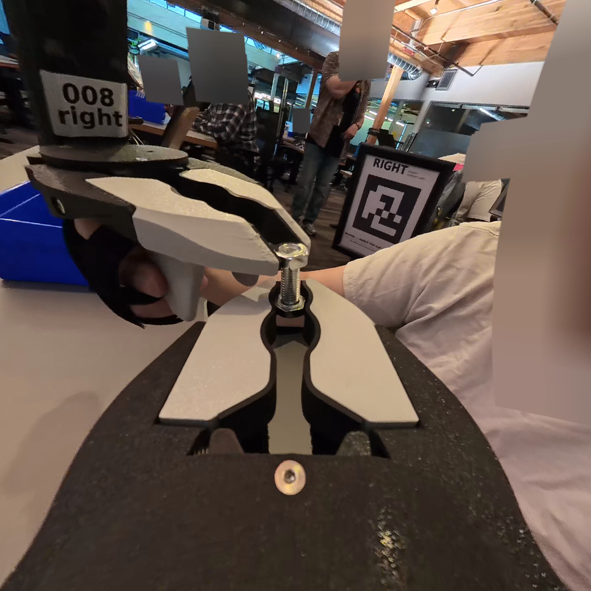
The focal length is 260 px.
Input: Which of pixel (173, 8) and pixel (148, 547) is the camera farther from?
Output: Checking pixel (173, 8) against pixel (148, 547), the farther from the camera turns out to be pixel (173, 8).
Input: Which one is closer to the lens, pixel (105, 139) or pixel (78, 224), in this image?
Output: For pixel (105, 139) versus pixel (78, 224), closer to the camera is pixel (78, 224).
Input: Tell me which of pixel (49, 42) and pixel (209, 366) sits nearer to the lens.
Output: Of pixel (209, 366) and pixel (49, 42), the one nearer the lens is pixel (209, 366).
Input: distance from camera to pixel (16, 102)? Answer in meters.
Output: The distance from the camera to pixel (16, 102) comes out to 3.499 m.
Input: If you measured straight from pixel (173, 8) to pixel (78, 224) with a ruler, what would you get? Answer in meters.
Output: As the crow flies, pixel (173, 8) to pixel (78, 224) is 7.406 m.
